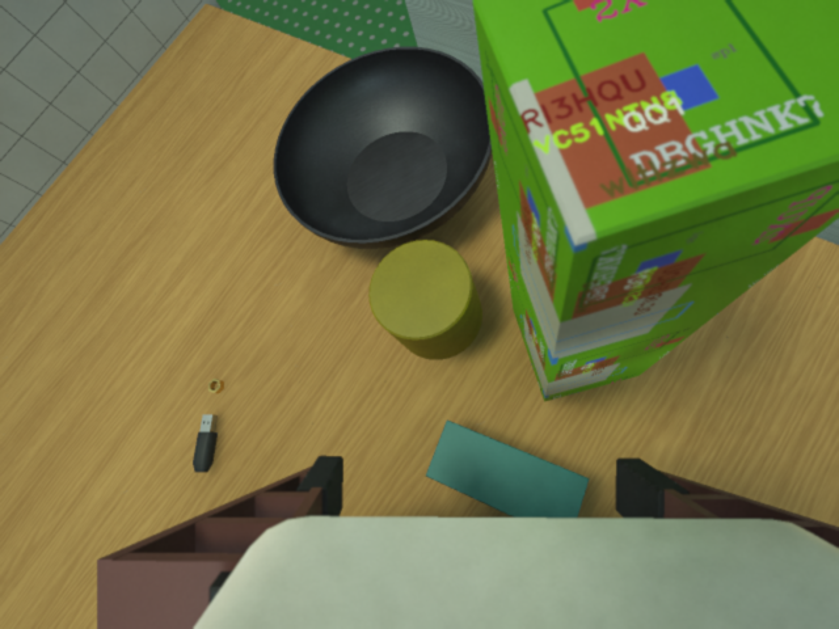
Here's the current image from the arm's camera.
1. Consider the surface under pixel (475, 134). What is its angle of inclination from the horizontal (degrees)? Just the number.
44
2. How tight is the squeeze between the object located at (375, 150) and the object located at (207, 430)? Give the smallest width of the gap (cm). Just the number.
14.6
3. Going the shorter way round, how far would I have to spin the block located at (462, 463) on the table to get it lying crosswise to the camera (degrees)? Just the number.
23
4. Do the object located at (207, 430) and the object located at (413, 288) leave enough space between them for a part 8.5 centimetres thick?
Yes.
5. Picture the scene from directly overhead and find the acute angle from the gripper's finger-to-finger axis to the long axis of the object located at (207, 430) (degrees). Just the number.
88
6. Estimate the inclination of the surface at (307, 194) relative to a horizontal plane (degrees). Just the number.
46
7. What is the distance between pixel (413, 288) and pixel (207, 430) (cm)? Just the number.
18.3
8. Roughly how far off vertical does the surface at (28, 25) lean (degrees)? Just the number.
0
